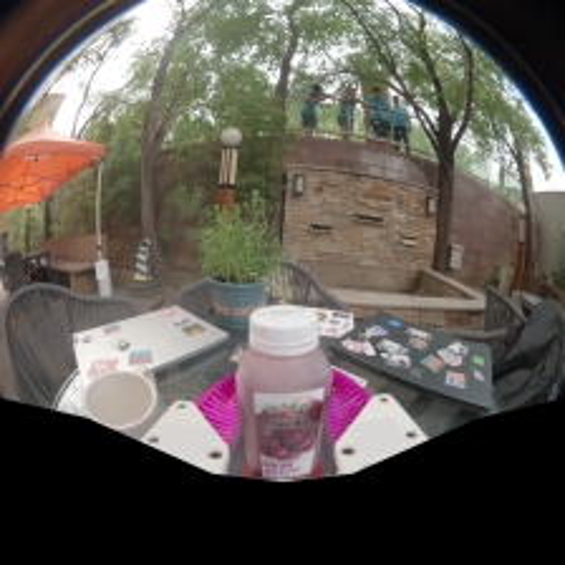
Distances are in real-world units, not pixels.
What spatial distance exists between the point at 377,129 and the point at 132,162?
415.1 cm

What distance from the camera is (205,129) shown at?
247.1 cm

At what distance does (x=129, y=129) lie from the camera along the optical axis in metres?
2.320

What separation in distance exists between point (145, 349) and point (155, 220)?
134.76 inches

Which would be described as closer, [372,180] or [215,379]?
[215,379]

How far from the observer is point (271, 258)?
49.4cm

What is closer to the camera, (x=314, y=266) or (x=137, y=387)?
(x=137, y=387)

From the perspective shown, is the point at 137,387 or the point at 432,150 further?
the point at 432,150

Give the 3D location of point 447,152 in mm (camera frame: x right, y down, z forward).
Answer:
(2797, -2197, 2401)

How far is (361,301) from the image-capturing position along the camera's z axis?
5.313 feet

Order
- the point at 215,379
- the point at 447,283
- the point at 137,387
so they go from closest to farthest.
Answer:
the point at 137,387, the point at 215,379, the point at 447,283

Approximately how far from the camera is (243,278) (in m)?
0.467

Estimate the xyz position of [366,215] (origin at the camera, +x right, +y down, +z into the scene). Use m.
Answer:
(1.221, -0.965, 2.983)

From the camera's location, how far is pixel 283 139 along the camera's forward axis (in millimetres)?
2336

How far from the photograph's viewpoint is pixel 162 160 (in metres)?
2.724

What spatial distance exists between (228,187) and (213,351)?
228.5 centimetres

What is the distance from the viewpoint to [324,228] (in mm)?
3042

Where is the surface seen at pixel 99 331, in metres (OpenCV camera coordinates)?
(-0.406, 0.111, 0.343)

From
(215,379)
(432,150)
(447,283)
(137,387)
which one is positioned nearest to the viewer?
(137,387)

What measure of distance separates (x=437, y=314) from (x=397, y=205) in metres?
2.033

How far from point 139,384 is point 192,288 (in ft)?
2.308

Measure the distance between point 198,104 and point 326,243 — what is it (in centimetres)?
300.0

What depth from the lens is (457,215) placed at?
290.2 centimetres
